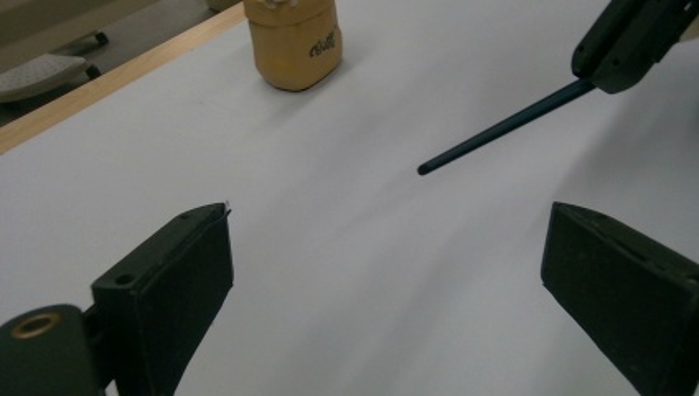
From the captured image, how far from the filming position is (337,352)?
18.1 cm

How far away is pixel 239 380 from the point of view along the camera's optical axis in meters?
0.178

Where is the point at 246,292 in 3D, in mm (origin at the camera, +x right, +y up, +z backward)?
(-60, -55, -208)

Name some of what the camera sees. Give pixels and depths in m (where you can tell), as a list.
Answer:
- stick [501,127]
- tan cup [297,42]: 0.291 m

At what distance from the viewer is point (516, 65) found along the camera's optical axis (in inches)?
12.31

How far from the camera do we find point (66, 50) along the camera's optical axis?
171.4cm

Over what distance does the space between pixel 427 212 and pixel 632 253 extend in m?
0.159

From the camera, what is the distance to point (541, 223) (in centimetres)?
21.4

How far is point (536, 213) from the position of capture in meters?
0.218

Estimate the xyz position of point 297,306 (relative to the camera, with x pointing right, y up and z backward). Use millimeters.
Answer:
(-29, -60, -199)

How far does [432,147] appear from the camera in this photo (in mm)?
263

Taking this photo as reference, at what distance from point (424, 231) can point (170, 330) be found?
17.1 cm

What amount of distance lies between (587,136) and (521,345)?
0.164 metres

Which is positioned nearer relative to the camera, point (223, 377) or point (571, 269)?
point (571, 269)

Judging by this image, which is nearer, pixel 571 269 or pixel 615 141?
pixel 571 269

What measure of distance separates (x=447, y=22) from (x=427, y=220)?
9.91 inches

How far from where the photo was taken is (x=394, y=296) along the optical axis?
7.72 inches

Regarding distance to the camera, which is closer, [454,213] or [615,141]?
[454,213]
